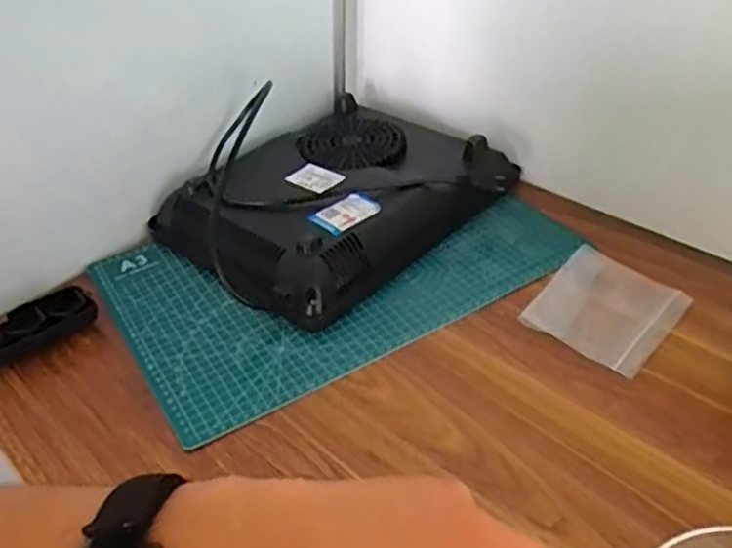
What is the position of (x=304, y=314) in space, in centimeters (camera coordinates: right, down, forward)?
(-5.7, 3.7, 65.5)

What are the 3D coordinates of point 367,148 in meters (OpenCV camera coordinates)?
(0.002, -0.144, 0.820)

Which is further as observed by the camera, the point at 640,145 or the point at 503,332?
the point at 640,145

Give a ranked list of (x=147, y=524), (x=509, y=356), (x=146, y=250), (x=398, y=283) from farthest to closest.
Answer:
(x=146, y=250) > (x=398, y=283) > (x=509, y=356) > (x=147, y=524)

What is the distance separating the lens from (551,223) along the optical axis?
0.77m

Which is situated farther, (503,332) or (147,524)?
(503,332)

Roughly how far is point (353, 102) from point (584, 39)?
30.8 centimetres

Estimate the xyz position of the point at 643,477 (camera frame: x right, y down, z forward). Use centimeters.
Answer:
(20.2, 14.8, 51.8)

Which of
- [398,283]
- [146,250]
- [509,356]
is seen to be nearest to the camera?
[509,356]

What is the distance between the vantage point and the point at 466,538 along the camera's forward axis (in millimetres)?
266

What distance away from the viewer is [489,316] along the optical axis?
0.66 metres

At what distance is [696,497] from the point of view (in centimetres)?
50.3

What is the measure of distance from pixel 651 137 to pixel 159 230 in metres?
0.54

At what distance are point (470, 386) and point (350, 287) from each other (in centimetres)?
15.7

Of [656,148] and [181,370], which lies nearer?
[181,370]

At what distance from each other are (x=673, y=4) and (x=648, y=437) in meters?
0.43

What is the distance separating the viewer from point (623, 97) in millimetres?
749

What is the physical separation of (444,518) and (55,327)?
19.86 inches

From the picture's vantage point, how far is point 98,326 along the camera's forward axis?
0.67 metres

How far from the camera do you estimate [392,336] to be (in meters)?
0.65

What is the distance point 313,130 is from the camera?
34.86 inches

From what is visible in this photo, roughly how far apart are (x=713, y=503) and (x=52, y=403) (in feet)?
1.76

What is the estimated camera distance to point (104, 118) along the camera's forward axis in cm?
64.1
